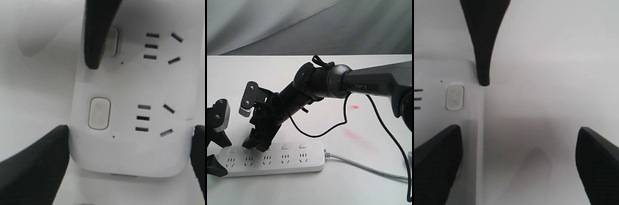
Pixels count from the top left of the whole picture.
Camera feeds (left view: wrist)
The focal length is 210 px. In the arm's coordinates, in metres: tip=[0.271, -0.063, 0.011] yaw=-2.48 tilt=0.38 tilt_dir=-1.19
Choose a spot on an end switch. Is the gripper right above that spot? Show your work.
End switch: at (99, 113)
Where the gripper would land: (132, 149)
Offset right in the image ≈ -0.018 m
Offset up in the image ≈ 0.021 m
Image right, in the arm's axes = (cos(yaw), sin(yaw)) = (cos(-2.48), sin(-2.48)) = (-0.789, -0.614)
Image up, in the arm's axes = (-sin(yaw), cos(yaw)) = (0.614, -0.789)
Move = offset right * image right + offset up * image up = -0.018 * (-0.789, -0.614) + 0.021 * (0.614, -0.789) = (0.027, -0.006) m
New position = tip + move = (0.271, -0.063) + (0.027, -0.006) = (0.298, -0.069) m
Distance to move = sqrt(0.027^2 + (-0.006)^2) = 0.028 m
Lined up (within 0.02 m)? 0.028 >= 0.02, so no
